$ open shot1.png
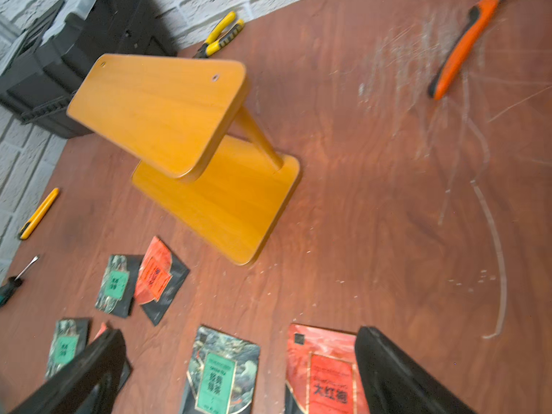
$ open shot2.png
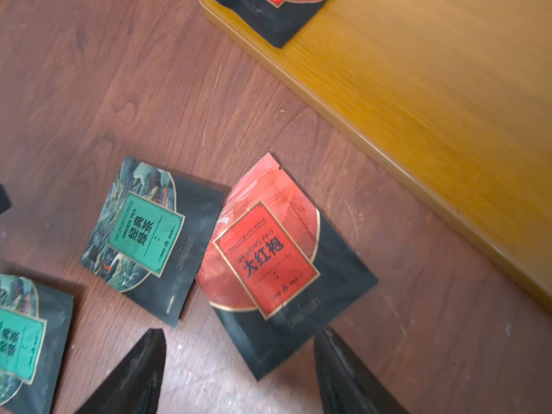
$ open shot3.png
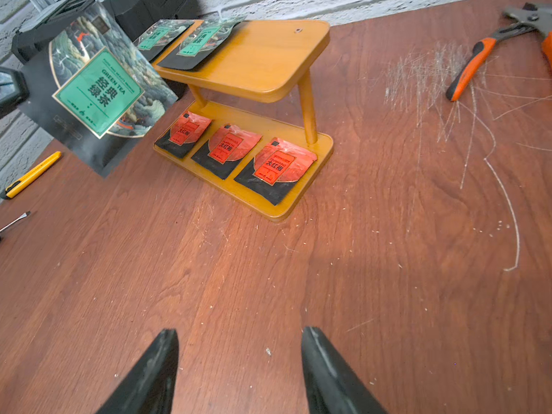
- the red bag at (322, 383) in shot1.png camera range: 221 mm
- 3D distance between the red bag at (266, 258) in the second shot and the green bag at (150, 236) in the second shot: 77 mm
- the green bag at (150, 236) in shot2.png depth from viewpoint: 149 mm
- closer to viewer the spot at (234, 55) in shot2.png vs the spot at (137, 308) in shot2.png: the spot at (137, 308) in shot2.png
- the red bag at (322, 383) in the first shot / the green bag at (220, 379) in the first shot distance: 103 mm
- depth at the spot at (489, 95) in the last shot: 340 mm
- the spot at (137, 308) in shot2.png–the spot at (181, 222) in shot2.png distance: 57 mm
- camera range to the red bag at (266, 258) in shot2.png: 142 mm
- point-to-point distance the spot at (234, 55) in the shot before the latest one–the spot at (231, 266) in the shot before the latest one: 137 mm
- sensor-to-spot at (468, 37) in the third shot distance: 406 mm
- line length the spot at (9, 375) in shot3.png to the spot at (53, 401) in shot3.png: 90 mm
